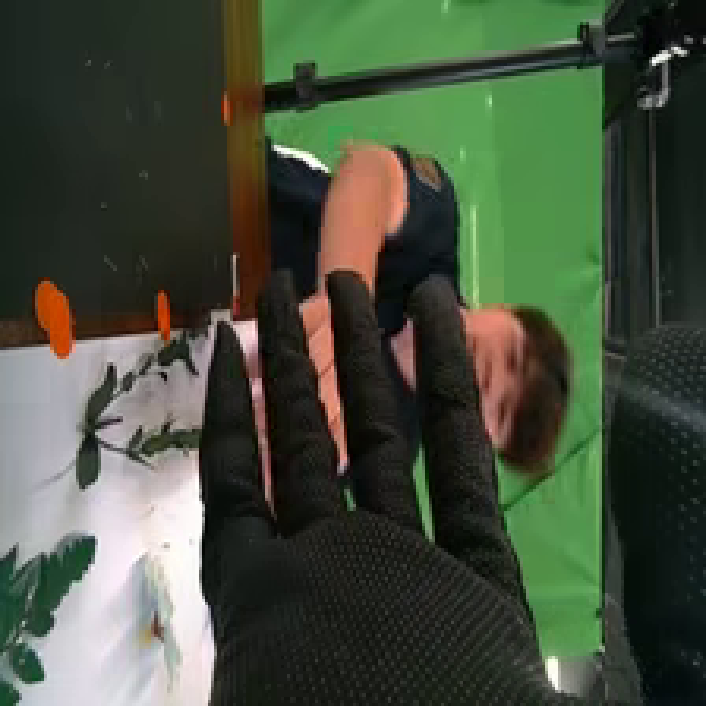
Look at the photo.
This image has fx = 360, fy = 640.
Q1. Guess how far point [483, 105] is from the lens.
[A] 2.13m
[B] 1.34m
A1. [B] 1.34m

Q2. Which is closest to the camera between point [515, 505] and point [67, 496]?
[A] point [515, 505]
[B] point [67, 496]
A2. [B] point [67, 496]

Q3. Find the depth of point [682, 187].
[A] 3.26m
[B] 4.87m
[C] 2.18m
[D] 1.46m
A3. [C] 2.18m

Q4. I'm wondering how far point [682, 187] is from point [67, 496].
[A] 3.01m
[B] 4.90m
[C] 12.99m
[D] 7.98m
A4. [A] 3.01m

